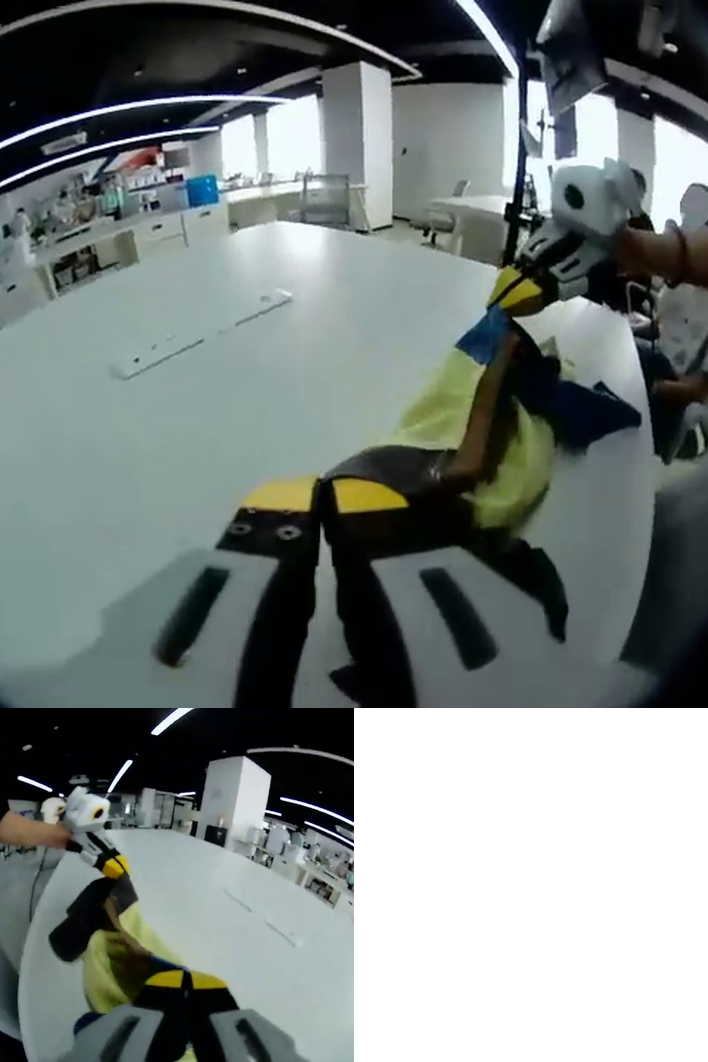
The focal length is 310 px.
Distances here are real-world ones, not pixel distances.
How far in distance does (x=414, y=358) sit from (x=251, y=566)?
32.5 cm

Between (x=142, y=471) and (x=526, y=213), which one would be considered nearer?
(x=142, y=471)

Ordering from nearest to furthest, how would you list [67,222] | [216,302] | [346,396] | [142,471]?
[142,471] < [346,396] < [216,302] < [67,222]

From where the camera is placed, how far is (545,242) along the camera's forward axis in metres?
0.255

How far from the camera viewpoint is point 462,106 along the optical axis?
342.7 cm

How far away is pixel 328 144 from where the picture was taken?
12.870 feet

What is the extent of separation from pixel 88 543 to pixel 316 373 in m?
0.288

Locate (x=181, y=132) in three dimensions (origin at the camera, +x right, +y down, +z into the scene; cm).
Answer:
(-353.7, -481.4, 471.2)

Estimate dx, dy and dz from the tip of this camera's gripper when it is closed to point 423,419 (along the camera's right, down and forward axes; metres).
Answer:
(0.074, 0.004, 0.127)

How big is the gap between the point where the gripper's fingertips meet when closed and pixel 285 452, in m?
0.138

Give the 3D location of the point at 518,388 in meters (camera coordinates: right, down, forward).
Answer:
(0.155, 0.032, 0.264)

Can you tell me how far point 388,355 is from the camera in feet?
1.217

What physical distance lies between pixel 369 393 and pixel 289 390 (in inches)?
3.23

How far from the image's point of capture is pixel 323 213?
8.866 feet

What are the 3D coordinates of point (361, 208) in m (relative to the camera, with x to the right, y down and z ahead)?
(0.138, -1.875, 3.760)

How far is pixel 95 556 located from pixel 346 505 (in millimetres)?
223

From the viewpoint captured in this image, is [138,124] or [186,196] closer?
[186,196]

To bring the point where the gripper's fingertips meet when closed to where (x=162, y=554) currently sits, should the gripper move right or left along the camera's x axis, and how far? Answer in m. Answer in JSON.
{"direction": "left", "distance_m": 0.116}

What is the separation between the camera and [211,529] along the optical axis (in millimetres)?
185

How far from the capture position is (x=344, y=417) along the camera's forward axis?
0.289 meters

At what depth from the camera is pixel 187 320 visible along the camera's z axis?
17.29 inches

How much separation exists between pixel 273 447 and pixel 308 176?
9.904 ft

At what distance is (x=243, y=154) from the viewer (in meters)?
5.354

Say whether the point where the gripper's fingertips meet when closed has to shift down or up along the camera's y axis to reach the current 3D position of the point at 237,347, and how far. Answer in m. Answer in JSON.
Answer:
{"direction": "up", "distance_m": 0.058}

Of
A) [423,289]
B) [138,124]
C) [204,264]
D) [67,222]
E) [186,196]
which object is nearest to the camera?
[423,289]

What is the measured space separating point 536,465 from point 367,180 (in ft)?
14.614

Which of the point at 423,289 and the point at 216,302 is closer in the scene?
the point at 216,302
